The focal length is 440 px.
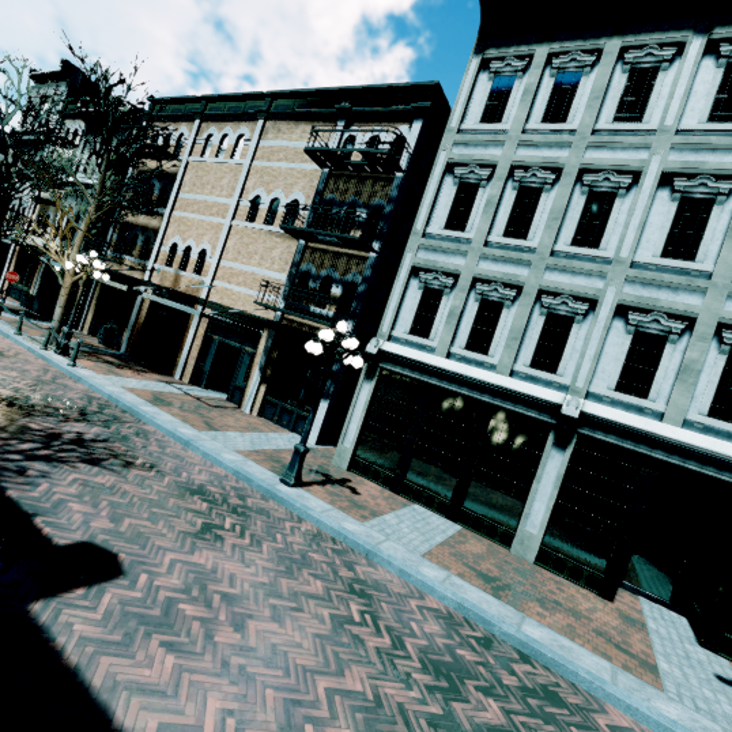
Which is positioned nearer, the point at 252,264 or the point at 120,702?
the point at 120,702

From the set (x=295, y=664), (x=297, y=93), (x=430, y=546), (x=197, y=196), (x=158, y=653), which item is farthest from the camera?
(x=197, y=196)

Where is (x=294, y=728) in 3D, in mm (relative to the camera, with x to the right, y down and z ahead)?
(-616, 3091, 3723)

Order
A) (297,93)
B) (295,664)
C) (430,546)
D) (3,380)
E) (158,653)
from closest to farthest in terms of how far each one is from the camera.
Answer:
(158,653) → (295,664) → (430,546) → (3,380) → (297,93)

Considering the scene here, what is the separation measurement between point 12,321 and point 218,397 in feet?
31.9

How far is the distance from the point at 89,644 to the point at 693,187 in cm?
1264

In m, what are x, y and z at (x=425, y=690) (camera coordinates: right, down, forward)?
(0.63, 3.49, 4.77)

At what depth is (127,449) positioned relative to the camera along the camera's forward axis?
27.8 ft

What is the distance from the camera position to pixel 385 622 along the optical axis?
5.77m

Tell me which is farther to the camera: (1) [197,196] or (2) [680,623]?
(1) [197,196]

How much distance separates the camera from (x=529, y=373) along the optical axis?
34.2 ft

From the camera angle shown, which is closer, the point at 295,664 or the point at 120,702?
the point at 120,702

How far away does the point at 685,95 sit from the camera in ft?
31.9

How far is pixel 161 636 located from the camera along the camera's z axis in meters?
4.17

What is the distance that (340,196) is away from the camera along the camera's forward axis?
14921mm

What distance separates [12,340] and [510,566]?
16.7 meters

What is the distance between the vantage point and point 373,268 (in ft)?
45.1

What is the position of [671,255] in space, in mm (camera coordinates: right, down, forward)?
(6478, -2372, 9587)

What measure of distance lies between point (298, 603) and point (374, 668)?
1208 mm

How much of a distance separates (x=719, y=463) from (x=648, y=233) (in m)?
4.93

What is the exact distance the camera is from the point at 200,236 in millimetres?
17966

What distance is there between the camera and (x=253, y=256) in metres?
16.4

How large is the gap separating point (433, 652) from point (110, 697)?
3.68 m
